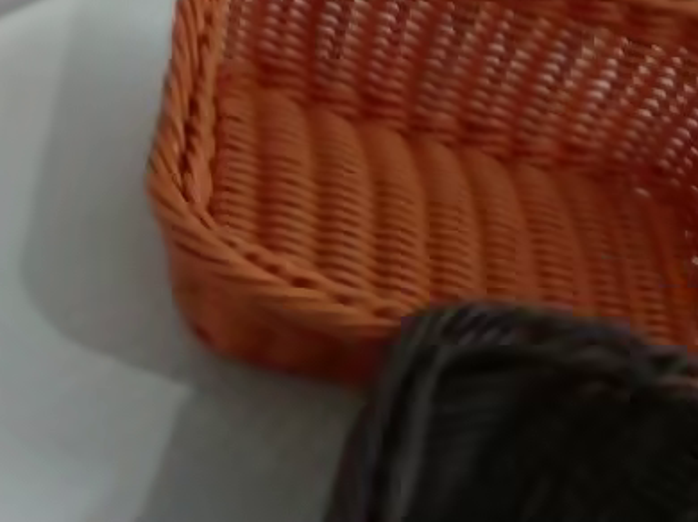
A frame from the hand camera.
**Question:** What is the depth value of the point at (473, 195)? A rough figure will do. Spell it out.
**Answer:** forty-nine centimetres

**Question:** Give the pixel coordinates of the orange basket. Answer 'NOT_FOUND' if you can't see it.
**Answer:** (466, 170)

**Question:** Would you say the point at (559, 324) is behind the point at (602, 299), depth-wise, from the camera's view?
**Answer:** no

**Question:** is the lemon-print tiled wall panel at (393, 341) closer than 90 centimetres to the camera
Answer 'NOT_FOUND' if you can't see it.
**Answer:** NOT_FOUND

